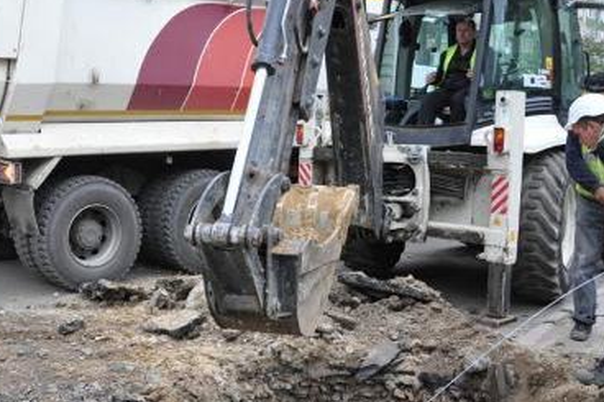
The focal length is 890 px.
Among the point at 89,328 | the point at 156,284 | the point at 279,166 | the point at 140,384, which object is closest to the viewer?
the point at 279,166

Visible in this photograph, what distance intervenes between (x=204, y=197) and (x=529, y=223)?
4.10m

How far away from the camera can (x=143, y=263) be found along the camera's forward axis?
341 inches

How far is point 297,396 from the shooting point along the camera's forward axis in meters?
5.08

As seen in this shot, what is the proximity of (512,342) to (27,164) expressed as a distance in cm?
400

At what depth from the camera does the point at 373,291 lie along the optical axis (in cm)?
654

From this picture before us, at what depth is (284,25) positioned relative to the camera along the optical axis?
12.8 feet

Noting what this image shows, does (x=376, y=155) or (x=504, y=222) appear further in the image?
(x=504, y=222)

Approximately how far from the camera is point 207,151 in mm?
8721

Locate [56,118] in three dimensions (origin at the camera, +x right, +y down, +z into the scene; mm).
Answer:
(-2044, -686, 7307)

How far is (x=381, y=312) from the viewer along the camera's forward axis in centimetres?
621

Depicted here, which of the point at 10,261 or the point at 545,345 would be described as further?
the point at 10,261

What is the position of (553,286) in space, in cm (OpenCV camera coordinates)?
(194, 66, 713)

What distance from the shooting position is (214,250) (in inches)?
132

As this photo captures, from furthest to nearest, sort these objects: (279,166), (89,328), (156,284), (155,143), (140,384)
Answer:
(155,143) → (156,284) → (89,328) → (140,384) → (279,166)

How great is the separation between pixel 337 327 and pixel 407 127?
2.22 metres

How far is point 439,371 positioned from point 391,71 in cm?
351

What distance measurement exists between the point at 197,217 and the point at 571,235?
509 cm

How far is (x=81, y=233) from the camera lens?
299 inches

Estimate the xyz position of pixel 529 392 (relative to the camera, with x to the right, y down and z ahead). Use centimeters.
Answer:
(120, 102, 488)

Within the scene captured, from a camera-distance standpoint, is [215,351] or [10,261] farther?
[10,261]

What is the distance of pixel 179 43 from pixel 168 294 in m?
2.78

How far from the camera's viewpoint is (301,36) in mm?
4011
